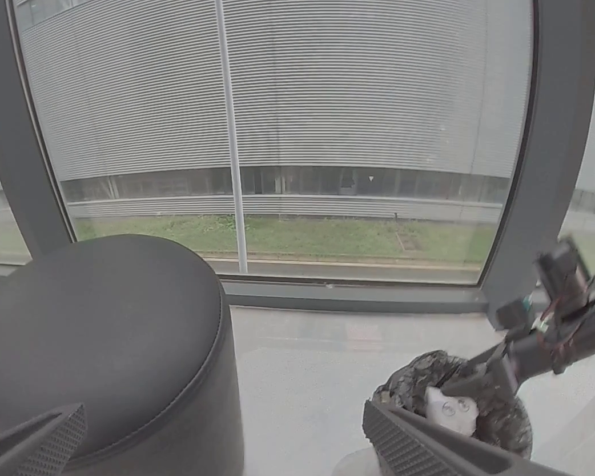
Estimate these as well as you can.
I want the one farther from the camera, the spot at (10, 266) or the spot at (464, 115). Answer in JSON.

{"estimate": "spot at (10, 266)"}

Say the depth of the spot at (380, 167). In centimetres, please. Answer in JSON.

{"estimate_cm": 76.7}

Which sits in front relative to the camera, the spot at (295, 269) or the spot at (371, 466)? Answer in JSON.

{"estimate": "spot at (371, 466)"}

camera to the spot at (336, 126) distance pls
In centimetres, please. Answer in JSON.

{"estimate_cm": 71.5}

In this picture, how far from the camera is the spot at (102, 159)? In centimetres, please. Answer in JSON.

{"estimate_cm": 71.5}

